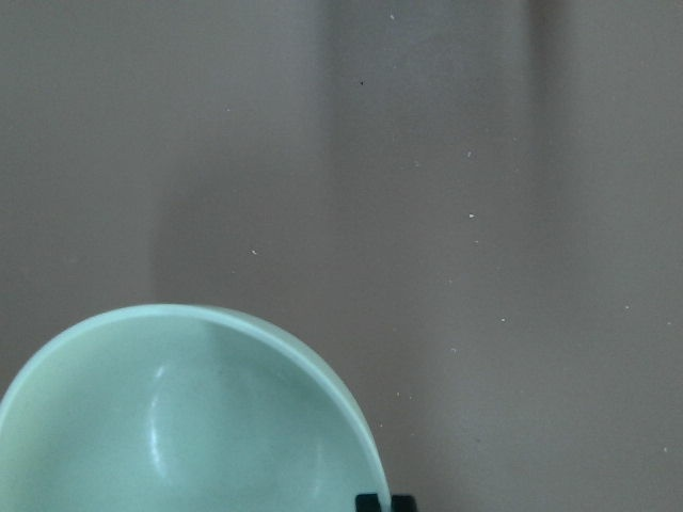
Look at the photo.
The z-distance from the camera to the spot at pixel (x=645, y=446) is 0.283 m.
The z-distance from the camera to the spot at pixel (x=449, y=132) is 0.297 m.
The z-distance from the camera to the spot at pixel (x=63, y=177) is 0.327 m.
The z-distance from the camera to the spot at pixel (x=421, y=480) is 0.298 m.
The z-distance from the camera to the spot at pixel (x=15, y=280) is 0.331 m.
